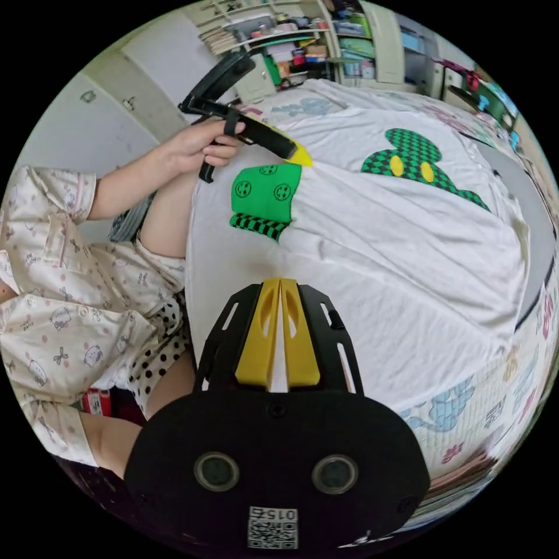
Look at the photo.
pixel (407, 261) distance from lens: 16.5 cm.
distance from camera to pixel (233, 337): 7.5 cm.
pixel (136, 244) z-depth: 35.7 cm.
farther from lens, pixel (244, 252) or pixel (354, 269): Pixel (244, 252).
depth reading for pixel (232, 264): 22.6 cm.
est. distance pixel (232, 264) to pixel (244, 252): 2.5 cm.
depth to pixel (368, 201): 19.0 cm.
